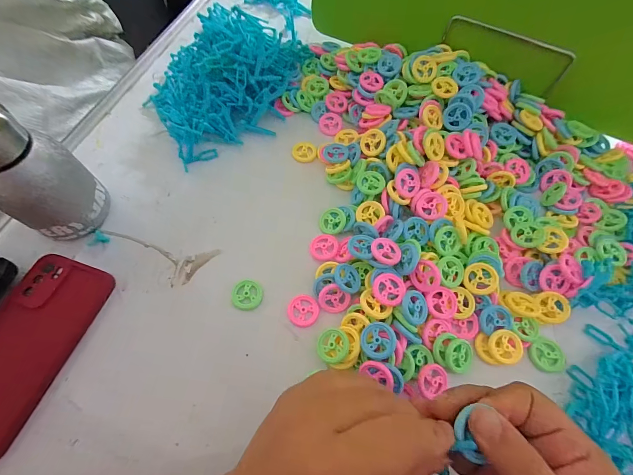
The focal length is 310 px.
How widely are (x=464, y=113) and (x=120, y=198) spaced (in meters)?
0.393

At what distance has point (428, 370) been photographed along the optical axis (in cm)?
26.9

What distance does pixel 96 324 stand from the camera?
287mm

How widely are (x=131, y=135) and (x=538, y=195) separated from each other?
49.7 cm

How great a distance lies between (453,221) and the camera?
31.5cm

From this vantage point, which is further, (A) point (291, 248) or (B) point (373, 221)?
(A) point (291, 248)

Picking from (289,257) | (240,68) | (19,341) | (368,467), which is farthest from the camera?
(289,257)

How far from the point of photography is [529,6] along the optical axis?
68.9 cm

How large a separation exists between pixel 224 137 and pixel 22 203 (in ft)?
0.660

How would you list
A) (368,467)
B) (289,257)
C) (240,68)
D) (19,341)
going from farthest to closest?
(289,257)
(240,68)
(19,341)
(368,467)

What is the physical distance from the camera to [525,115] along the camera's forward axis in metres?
0.358

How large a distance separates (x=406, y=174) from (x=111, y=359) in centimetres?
33.2

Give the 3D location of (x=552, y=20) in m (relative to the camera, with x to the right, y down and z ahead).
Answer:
(0.502, -0.463, 0.660)

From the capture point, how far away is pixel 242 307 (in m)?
0.295

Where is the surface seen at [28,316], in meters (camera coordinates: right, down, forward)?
(-0.255, 0.070, 0.274)

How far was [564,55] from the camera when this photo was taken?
0.358 meters

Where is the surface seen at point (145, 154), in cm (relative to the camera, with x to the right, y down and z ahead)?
(-20.6, -9.9, 37.3)

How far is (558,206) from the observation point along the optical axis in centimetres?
35.0

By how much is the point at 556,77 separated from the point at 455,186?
0.654 feet

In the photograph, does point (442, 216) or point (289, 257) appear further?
point (289, 257)

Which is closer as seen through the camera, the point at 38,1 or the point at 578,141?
the point at 578,141

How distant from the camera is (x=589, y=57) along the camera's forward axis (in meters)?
0.613

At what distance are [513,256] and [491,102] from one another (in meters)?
0.178
